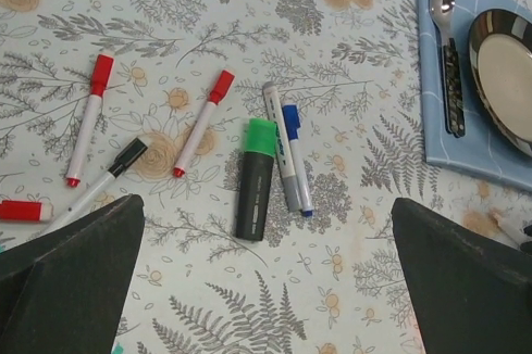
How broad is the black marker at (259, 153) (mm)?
25 mm
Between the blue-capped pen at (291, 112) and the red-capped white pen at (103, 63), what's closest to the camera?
the red-capped white pen
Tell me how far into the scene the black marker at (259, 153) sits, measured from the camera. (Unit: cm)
36.3 cm
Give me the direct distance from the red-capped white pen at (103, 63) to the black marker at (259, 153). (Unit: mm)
142 mm
